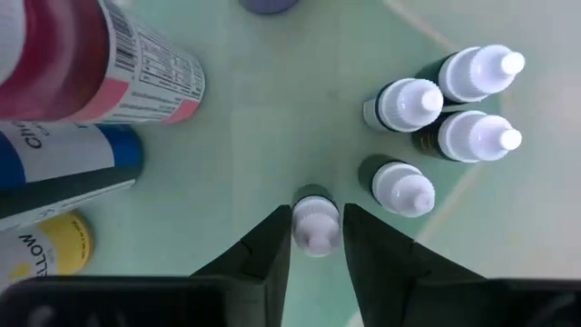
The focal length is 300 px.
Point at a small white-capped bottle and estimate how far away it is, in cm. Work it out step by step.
Location: (406, 104)
Edge pixels: (403, 79), (403, 131)
Span in pixels = 131 - 79 = 52 px
Physical span: about 1.6 cm
Depth = focal length * physical span / span in pixels = 300 * 1.6 / 52 = 9.2 cm
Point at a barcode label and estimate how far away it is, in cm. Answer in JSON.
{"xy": [125, 55], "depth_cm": 7.0}
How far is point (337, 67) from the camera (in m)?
0.127
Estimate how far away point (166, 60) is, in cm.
9.3
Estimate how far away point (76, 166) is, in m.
0.092
